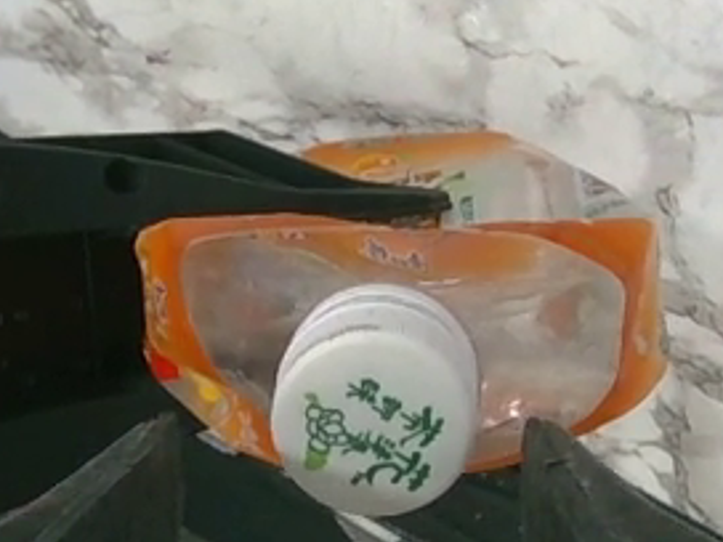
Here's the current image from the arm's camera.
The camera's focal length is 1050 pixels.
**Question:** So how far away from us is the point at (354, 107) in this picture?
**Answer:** 49.9 cm

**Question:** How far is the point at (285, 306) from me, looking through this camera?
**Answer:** 19.2 cm

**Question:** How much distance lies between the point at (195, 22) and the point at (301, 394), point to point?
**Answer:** 41.0 cm

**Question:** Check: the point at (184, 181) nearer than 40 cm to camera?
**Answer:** yes

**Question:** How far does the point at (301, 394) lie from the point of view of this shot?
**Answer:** 14.7 cm

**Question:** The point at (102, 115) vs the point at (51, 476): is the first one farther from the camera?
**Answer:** yes

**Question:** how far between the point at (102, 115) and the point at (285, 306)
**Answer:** 39.2 cm

